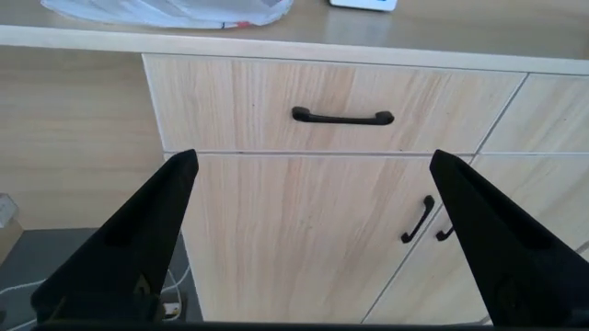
[INFO] camera-to-drawer at 342,117 distance: 40 centimeters.
[INFO] camera-nearest of the point at 28,233 and the point at 343,253: The point at 343,253.
[INFO] d(the point at 181,22, the point at 178,272): 99 centimeters.
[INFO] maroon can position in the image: No maroon can in this image.
